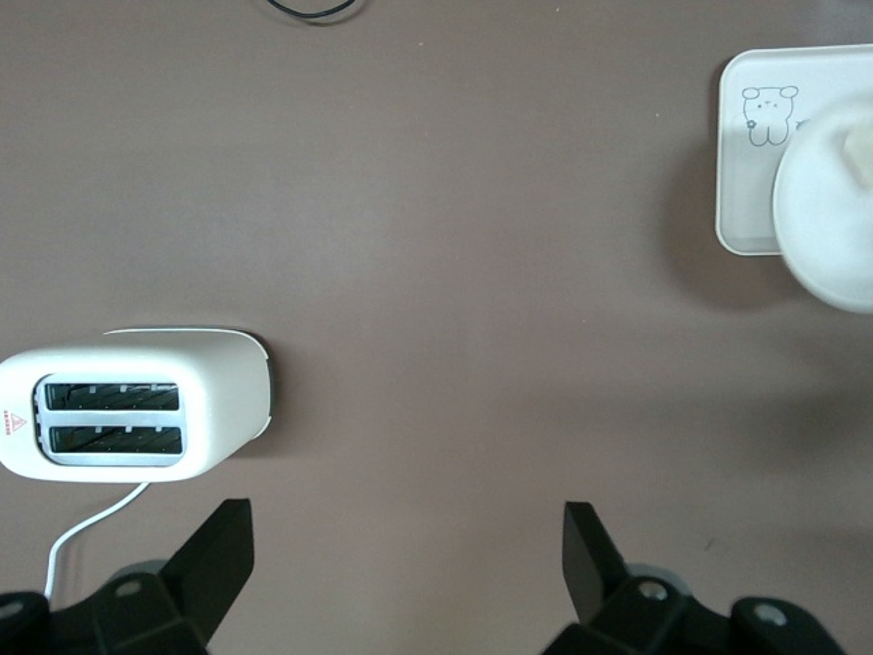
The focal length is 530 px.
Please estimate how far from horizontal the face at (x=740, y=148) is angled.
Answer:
1°
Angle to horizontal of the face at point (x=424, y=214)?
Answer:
0°
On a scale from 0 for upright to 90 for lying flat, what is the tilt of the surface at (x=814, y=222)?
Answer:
71°
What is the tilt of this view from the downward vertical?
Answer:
5°
